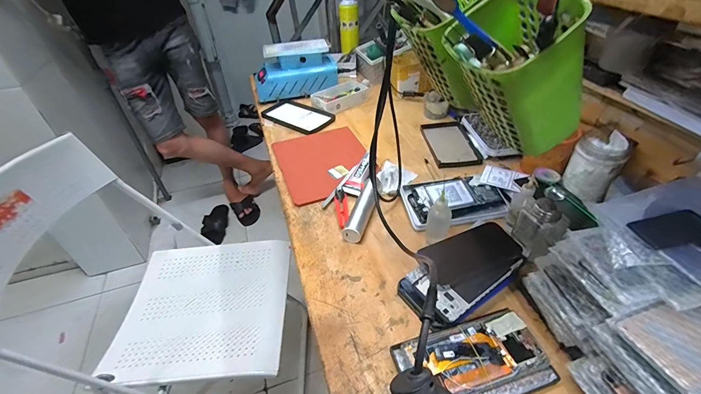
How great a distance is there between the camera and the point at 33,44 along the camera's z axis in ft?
3.401

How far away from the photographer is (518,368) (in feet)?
1.279

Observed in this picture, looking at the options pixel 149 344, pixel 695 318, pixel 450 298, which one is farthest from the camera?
pixel 149 344

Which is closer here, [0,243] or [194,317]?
[0,243]

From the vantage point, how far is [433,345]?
41.0 cm

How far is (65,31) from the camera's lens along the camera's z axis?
1.089 m

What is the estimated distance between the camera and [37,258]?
1.315m

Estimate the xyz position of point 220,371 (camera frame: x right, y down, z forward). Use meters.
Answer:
(-0.269, 0.361, 0.696)

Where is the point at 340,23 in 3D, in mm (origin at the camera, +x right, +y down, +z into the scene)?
(-34, -559, 1080)

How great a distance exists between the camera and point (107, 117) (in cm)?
136.5

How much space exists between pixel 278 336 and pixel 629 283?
2.082 ft

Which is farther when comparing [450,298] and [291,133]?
[291,133]

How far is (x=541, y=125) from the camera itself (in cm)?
29.3

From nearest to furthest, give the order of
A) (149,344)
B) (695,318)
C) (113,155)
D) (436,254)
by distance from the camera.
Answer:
1. (695,318)
2. (436,254)
3. (149,344)
4. (113,155)

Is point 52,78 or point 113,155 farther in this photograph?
point 113,155

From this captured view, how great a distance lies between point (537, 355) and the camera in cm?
40.0

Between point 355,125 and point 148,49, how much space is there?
758 millimetres

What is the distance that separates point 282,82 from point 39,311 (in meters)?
1.213

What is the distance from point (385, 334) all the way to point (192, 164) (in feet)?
5.997

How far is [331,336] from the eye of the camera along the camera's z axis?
0.448m

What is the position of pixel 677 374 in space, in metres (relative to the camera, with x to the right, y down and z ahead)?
(0.278, 0.151, 0.286)

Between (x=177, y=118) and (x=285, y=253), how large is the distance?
2.472 feet

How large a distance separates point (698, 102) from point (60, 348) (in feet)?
5.467
